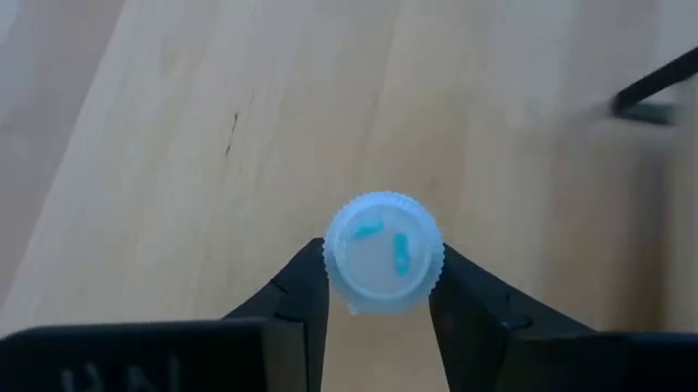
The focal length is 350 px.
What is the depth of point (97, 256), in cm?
16.0
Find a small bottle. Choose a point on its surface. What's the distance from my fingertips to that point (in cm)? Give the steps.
Where the fingertips would meet: pixel (384, 260), depth ≈ 11.0 cm
Small bottle: pixel (384, 250), depth ≈ 9.4 cm
Ahead = object depth - fingertip depth = 9.4 - 11.0 = -1.6 cm
Right of the fingertips ≈ -0.2 cm
Down from the fingertips ≈ -0.5 cm
Distance = √(ahead² + right² + down²) = √((-1.6)² + (-0.2)² + (-0.5)²) = 1.7 cm
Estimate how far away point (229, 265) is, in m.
0.163
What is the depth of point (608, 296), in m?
0.168
